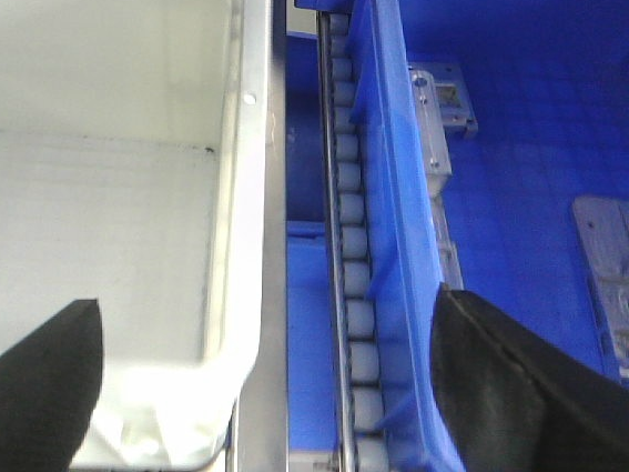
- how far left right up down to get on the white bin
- Move the gripper 13.1 centimetres left and 1.0 centimetres up.
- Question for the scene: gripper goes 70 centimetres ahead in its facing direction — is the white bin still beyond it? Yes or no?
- No
